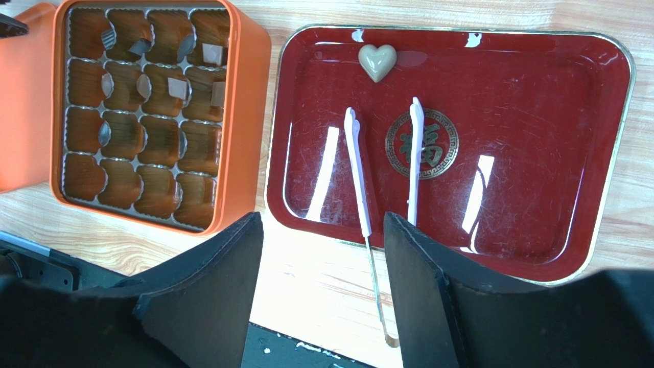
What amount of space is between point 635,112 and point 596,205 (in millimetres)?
66

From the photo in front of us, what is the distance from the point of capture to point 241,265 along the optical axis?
4.42 inches

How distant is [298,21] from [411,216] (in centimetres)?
18.9

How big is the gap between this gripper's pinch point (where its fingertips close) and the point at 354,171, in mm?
121

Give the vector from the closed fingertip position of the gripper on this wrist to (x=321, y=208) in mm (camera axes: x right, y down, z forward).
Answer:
(-1, 5, 137)

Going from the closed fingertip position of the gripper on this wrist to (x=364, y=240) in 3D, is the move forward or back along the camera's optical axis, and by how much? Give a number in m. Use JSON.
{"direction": "forward", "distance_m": 0.126}

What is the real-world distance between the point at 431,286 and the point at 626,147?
0.23m

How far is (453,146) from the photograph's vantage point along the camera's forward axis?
0.25 metres

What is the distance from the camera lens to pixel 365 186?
272 millimetres

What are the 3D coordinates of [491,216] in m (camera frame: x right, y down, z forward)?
(0.127, 0.026, 0.248)

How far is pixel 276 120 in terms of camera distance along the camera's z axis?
0.29 metres

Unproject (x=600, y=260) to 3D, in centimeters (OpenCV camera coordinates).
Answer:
(19.6, 5.5, 23.0)

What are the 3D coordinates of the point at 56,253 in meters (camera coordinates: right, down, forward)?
(-0.317, 0.084, 0.389)

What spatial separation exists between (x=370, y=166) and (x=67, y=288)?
14.75 inches

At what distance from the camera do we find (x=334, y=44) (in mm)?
272

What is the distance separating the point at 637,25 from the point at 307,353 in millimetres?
351

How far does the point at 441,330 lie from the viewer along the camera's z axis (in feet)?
0.24

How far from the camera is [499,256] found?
24.8 centimetres

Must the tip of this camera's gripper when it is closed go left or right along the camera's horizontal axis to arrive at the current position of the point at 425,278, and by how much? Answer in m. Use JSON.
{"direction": "right", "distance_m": 0.027}

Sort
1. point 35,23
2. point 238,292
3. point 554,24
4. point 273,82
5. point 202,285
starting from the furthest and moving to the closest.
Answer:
point 35,23
point 273,82
point 554,24
point 238,292
point 202,285

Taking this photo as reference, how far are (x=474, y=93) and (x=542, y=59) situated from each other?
0.05 m

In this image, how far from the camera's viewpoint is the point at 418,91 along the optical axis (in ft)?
0.84

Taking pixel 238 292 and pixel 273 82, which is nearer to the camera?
pixel 238 292

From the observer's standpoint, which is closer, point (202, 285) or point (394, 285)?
point (202, 285)

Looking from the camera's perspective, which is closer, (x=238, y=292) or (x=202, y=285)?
(x=202, y=285)

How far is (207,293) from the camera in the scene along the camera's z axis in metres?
0.08

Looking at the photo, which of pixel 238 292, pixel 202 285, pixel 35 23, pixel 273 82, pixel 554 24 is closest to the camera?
pixel 202 285
